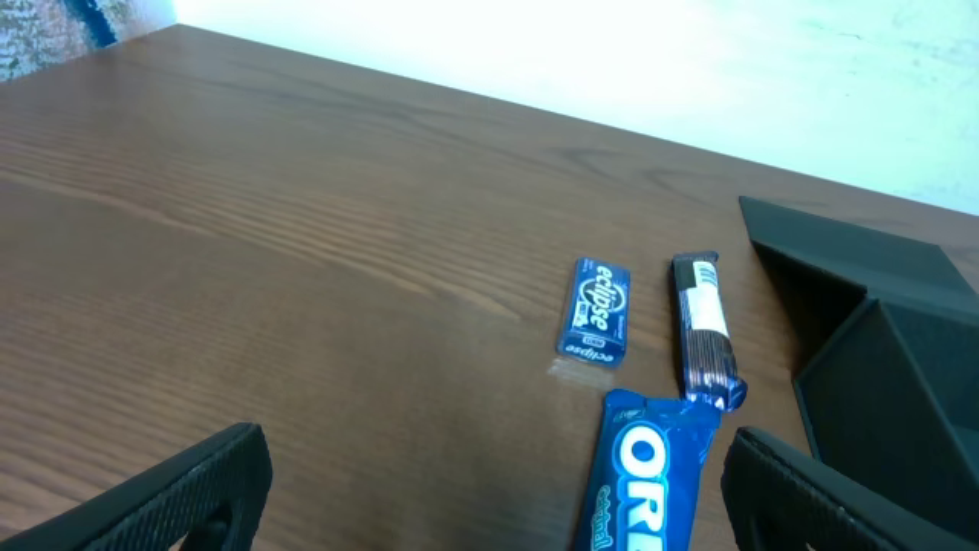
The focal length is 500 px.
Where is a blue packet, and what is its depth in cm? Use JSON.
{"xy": [658, 430], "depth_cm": 23.4}
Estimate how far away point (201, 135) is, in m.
0.434
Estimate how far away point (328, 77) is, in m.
0.568
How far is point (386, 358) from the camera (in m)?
0.287
